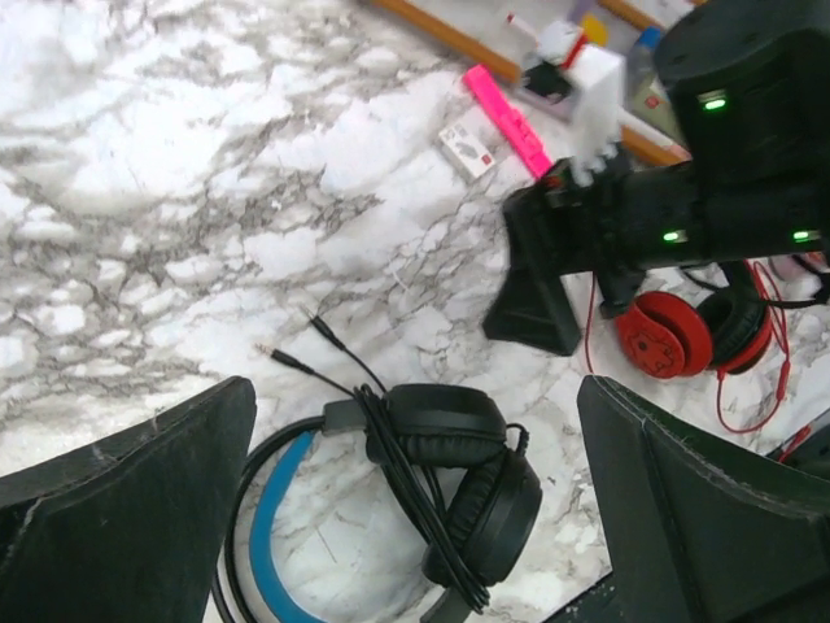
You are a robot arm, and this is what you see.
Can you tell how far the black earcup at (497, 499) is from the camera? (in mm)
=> Looks like 360 millimeters.
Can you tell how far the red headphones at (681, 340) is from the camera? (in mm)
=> Looks like 488 millimeters.
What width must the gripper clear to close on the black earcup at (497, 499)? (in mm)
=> Looks like 55 millimeters.
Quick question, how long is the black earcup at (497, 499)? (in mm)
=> Somewhere around 77 millimeters.
